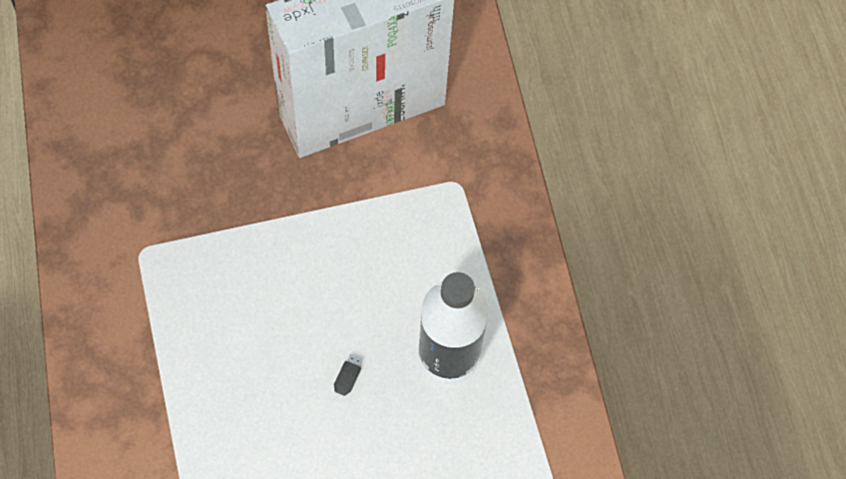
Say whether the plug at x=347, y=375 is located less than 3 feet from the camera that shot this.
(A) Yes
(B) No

B

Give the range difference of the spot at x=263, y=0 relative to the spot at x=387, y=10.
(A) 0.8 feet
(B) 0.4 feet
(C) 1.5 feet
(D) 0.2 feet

A

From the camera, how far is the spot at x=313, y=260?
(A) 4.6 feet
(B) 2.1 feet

A

